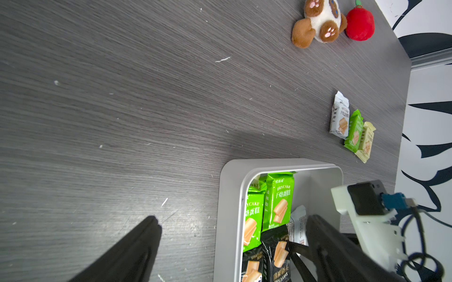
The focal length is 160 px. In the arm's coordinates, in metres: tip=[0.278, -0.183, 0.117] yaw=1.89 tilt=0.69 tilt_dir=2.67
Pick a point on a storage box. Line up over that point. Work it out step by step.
Storage box: at (317, 176)
Where the gripper would land: (183, 182)
Offset right in the image ~ 0.231 m
Offset up in the image ~ -0.018 m (as if seen from straight overhead; perspective puts the point's pixel above the landing spot)
Image right, in the arm's axes = (cos(yaw), sin(yaw)) = (cos(1.89), sin(1.89)) = (-0.314, 0.949)
Image up, in the arm's axes = (-sin(yaw), cos(yaw)) = (-0.949, -0.314)
Move = offset right * image right + offset up * image up = 0.231 * (-0.314, 0.949) + (-0.018) * (-0.949, -0.314) = (-0.055, 0.225) m
New position = tip + move = (0.278, -0.183) + (-0.055, 0.225) = (0.223, 0.042) m
Length of the move = sqrt((-0.055)**2 + 0.225**2) = 0.232 m
Lined up already (within 0.02 m)? 0.232 >= 0.02, so no
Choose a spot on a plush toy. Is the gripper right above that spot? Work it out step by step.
Plush toy: at (324, 22)
Where the gripper would land: (183, 182)
Offset right in the image ~ 0.211 m
Offset up in the image ~ 0.219 m
Image right, in the arm's axes = (cos(yaw), sin(yaw)) = (cos(1.89), sin(1.89)) = (-0.314, 0.949)
Image up, in the arm's axes = (-sin(yaw), cos(yaw)) = (-0.949, -0.314)
Move = offset right * image right + offset up * image up = 0.211 * (-0.314, 0.949) + 0.219 * (-0.949, -0.314) = (-0.274, 0.131) m
New position = tip + move = (0.278, -0.183) + (-0.274, 0.131) = (0.004, -0.052) m
Length of the move = sqrt((-0.274)**2 + 0.131**2) = 0.304 m
Lined up (within 0.02 m)? 0.304 >= 0.02, so no
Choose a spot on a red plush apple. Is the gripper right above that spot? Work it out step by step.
Red plush apple: at (360, 29)
Where the gripper would land: (183, 182)
Offset right in the image ~ 0.345 m
Offset up in the image ~ 0.251 m
Image right, in the arm's axes = (cos(yaw), sin(yaw)) = (cos(1.89), sin(1.89)) = (-0.314, 0.949)
Image up, in the arm's axes = (-sin(yaw), cos(yaw)) = (-0.949, -0.314)
Move = offset right * image right + offset up * image up = 0.345 * (-0.314, 0.949) + 0.251 * (-0.949, -0.314) = (-0.347, 0.249) m
New position = tip + move = (0.278, -0.183) + (-0.347, 0.249) = (-0.069, 0.066) m
Length of the move = sqrt((-0.347)**2 + 0.249**2) = 0.427 m
Lined up (within 0.02 m)? 0.427 >= 0.02, so no
